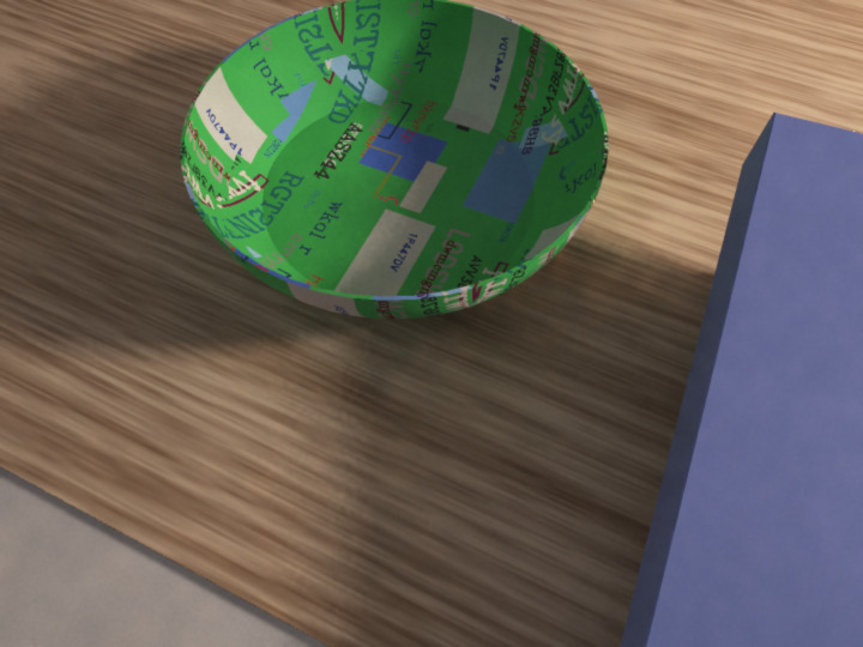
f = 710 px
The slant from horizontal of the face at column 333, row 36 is 70°.
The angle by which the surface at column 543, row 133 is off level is 47°.
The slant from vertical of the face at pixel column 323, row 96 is 47°.
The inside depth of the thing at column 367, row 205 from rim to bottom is 0.034 meters.
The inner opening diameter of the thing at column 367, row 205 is 0.144 meters.
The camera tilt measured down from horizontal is 58°.
